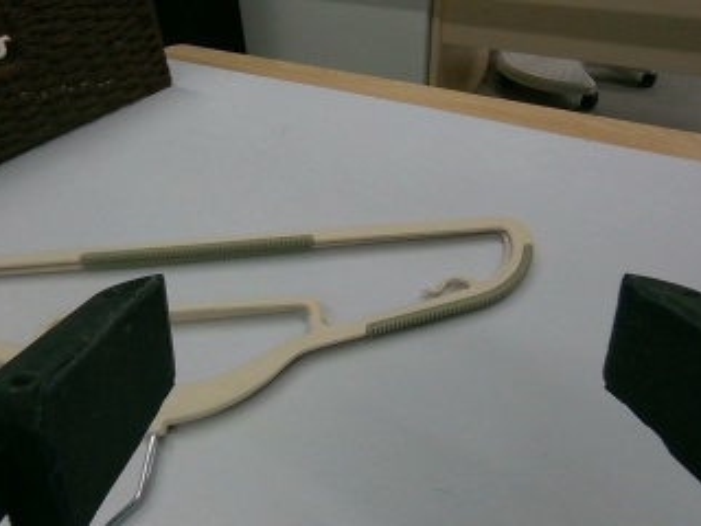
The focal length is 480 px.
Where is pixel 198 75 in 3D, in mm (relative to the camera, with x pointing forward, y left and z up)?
(550, 178, 218)

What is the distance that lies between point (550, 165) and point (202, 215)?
0.873ft

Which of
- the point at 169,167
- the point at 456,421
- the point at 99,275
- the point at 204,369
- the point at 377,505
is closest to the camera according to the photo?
the point at 377,505

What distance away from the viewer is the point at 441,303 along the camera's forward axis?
25.9cm

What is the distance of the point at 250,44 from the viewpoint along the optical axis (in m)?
1.72

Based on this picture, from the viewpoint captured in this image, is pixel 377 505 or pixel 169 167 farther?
pixel 169 167

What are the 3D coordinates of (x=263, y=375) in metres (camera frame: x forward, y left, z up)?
(0.233, 0.043, -0.055)

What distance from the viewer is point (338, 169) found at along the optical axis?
38.0cm

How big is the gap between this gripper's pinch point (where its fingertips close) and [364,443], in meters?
0.12

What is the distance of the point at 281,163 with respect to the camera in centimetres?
39.2

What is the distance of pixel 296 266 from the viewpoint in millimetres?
297

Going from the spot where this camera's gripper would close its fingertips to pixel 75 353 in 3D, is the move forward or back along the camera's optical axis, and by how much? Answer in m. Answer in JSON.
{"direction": "back", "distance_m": 0.047}

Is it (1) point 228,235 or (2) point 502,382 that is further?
(1) point 228,235

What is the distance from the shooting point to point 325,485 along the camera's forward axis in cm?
19.6

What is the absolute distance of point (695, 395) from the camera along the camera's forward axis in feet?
0.25

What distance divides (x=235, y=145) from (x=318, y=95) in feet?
0.41

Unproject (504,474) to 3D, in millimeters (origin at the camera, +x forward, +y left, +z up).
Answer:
(196, -64, -87)

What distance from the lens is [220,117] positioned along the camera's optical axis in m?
0.46

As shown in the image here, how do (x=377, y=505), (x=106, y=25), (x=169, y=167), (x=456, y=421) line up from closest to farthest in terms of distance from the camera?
(x=377, y=505) → (x=456, y=421) → (x=169, y=167) → (x=106, y=25)

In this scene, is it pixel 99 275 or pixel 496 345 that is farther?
pixel 99 275

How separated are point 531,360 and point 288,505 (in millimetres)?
134

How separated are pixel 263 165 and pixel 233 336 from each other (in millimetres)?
180

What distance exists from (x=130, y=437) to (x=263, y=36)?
5.970 ft

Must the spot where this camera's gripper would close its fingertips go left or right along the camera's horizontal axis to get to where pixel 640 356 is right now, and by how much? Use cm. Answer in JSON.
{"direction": "right", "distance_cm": 4.5}

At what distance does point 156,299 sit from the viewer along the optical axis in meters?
0.09

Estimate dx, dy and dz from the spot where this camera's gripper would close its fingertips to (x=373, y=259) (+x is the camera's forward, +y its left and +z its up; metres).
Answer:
(0.186, -0.007, 0.011)

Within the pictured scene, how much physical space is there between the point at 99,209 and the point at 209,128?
0.453ft
